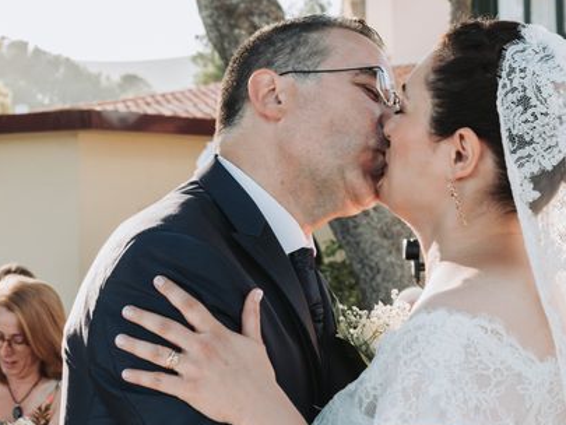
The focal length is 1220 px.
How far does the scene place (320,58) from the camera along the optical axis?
9.56 ft

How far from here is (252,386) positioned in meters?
2.36

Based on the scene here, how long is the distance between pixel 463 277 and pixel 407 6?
20854mm

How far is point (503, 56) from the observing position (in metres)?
2.72

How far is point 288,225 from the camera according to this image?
2873 mm

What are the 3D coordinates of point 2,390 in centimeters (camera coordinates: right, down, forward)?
(-121, 77, 534)

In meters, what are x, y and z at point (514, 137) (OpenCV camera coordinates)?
(0.51, -0.16, 2.66)

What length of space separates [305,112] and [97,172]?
7.61m

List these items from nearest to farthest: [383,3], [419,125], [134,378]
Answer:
[134,378] → [419,125] → [383,3]

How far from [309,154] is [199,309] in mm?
646

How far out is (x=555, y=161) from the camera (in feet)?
8.88

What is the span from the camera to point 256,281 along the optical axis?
2618 mm

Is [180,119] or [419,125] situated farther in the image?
[180,119]

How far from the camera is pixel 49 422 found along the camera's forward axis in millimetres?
5103

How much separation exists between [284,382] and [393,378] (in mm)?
265

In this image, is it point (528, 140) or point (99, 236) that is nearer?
point (528, 140)

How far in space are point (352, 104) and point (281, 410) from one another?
85 centimetres

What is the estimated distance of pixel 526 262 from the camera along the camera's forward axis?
2680mm

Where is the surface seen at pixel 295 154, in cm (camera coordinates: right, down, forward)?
(3, -14, 288)

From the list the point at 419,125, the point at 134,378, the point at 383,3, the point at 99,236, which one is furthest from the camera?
the point at 383,3

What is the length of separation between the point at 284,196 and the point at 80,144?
7.53 metres

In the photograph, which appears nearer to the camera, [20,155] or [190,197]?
[190,197]

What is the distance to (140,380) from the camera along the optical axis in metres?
2.32
